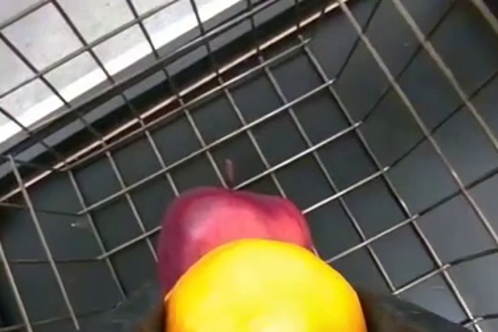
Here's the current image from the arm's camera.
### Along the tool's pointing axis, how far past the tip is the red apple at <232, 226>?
2.2 inches

